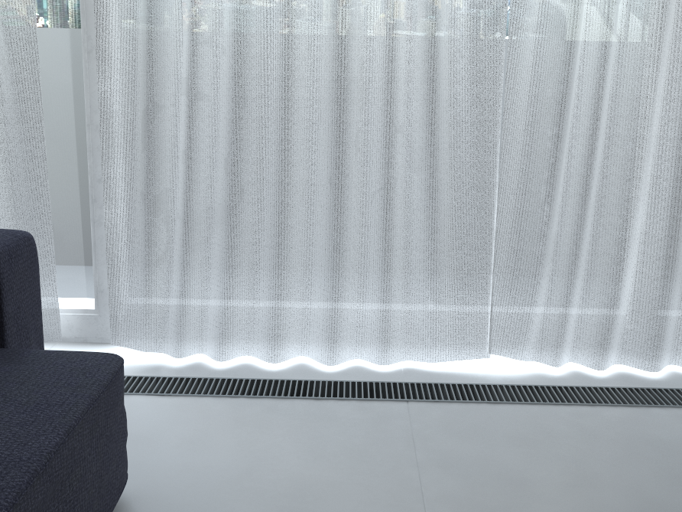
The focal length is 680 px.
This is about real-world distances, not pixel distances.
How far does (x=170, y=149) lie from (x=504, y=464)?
119 centimetres

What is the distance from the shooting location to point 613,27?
1764mm

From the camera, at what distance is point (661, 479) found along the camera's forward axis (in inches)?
59.3

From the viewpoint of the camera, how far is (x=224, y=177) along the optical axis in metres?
1.89

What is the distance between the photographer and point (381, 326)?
78.3 inches

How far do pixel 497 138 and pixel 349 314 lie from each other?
66cm

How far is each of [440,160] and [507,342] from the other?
58 centimetres

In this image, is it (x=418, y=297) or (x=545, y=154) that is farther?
(x=418, y=297)

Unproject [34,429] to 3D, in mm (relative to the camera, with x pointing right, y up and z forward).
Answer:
(-472, -266, 1074)

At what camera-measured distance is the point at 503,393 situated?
1.92m

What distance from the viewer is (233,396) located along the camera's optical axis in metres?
1.84

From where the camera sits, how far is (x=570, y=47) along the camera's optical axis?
1.74 meters

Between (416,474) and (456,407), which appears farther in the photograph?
(456,407)

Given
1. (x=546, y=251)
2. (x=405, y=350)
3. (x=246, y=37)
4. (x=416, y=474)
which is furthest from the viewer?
(x=405, y=350)

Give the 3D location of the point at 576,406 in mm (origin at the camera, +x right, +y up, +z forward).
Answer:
(625, -398, 1820)

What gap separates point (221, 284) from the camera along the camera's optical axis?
1.96m

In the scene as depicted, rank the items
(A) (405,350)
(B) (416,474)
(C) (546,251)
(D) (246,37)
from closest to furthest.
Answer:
(B) (416,474), (D) (246,37), (C) (546,251), (A) (405,350)

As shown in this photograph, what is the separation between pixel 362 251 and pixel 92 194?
84 cm

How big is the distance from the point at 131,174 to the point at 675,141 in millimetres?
1534

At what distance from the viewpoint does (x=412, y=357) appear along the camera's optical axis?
6.72 feet

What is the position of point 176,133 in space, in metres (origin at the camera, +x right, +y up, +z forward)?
(-0.46, 0.35, 1.89)

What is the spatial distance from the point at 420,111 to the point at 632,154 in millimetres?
599
